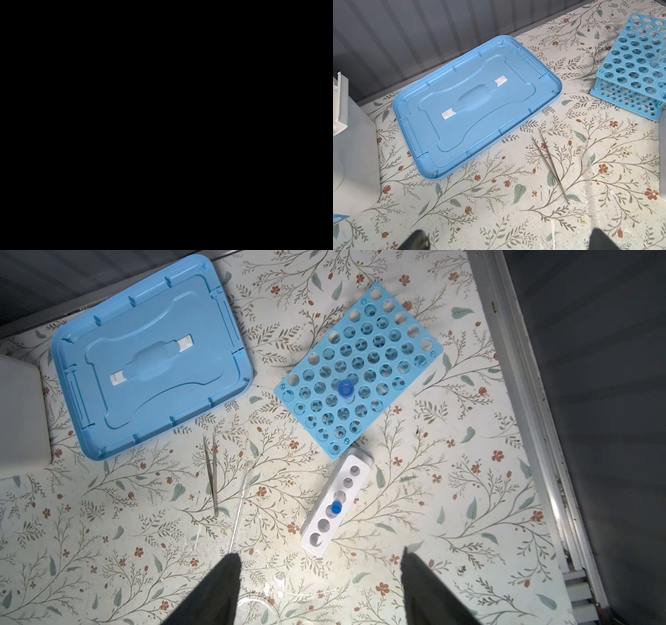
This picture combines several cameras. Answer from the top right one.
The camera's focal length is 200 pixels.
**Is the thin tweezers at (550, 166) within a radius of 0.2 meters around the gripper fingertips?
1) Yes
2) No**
2

